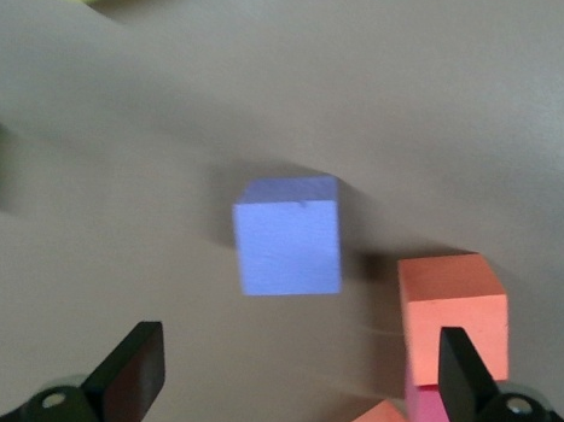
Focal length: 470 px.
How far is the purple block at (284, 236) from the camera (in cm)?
27.9
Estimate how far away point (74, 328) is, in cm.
36.9
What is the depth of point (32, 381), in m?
0.382
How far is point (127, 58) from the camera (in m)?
0.315
